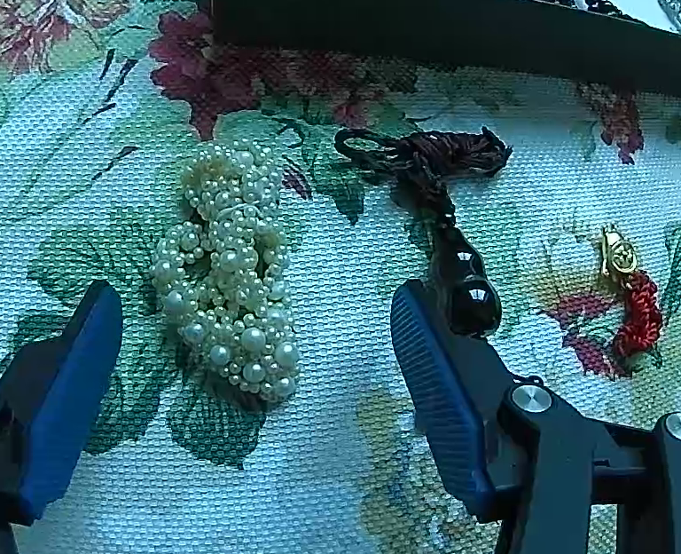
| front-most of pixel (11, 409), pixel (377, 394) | pixel (11, 409) |
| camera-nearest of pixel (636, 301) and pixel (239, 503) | pixel (239, 503) |
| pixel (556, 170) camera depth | 172 mm |
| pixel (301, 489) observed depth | 126 mm |
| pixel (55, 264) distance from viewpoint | 127 mm |
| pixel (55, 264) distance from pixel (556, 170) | 156 mm |
